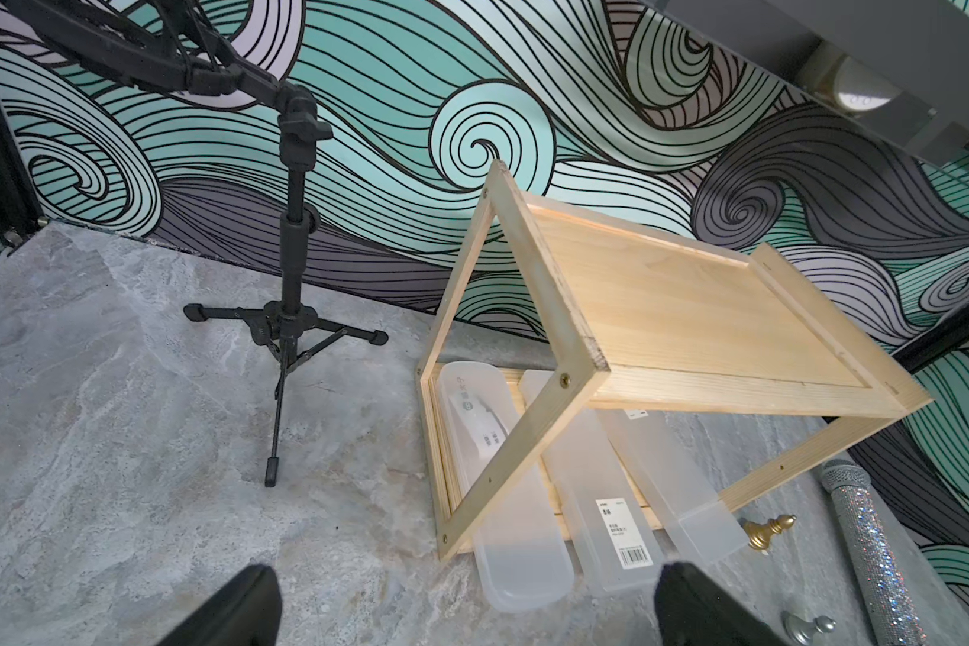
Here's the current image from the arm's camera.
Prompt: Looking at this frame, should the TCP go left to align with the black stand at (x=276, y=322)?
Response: Yes

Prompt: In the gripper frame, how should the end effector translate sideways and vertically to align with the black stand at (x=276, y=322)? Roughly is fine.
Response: Left by 16 cm, down by 4 cm

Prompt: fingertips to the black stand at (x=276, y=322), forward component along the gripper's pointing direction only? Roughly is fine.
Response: 24 cm

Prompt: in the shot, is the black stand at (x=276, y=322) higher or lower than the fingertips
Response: Higher

